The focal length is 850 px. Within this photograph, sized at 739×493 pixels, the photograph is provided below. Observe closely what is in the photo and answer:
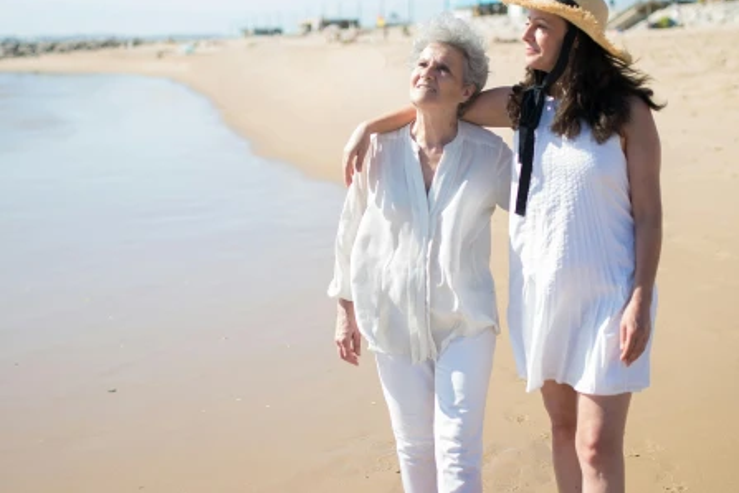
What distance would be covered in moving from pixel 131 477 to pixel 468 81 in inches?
89.7

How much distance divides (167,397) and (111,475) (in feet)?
2.63

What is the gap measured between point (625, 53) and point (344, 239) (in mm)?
1121

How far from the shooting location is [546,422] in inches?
158

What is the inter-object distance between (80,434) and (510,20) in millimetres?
49463

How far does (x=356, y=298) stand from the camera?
296 centimetres

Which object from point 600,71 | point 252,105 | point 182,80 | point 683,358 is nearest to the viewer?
point 600,71

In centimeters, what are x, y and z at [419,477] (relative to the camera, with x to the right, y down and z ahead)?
(17, 81, 295)

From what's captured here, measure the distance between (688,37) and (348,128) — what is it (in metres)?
14.5

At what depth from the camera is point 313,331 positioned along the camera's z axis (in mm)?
5379

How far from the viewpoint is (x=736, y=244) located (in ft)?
20.8

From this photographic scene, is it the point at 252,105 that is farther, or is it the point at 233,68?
the point at 233,68

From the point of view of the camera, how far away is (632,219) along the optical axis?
2.54 meters

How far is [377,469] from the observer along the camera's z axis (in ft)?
12.3

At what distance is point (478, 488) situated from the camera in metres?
2.79

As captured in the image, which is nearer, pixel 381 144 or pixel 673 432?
pixel 381 144

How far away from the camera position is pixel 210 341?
5.26 m

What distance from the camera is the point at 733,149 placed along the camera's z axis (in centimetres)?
939

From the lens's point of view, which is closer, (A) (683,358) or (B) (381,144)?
(B) (381,144)

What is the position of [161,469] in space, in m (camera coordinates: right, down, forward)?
(-0.94, 1.00, 3.79)

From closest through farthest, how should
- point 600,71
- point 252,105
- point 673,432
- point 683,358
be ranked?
1. point 600,71
2. point 673,432
3. point 683,358
4. point 252,105

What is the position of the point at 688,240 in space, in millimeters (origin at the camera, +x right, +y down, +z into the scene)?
(2494, -45, 6571)

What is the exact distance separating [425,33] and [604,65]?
1.98ft
